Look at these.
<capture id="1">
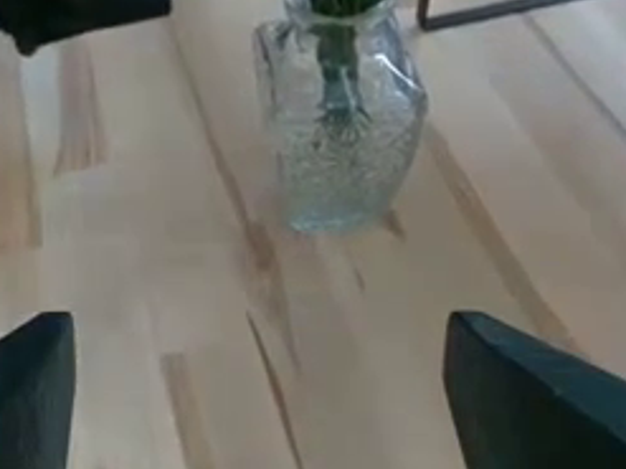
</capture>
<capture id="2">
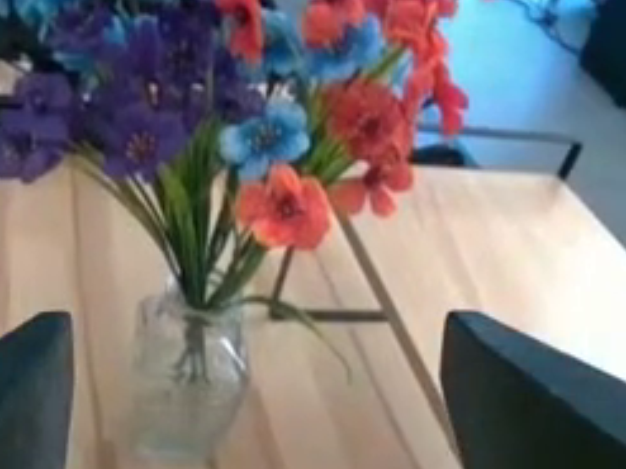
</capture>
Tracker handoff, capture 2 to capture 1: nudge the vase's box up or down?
up
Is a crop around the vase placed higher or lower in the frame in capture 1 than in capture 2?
higher
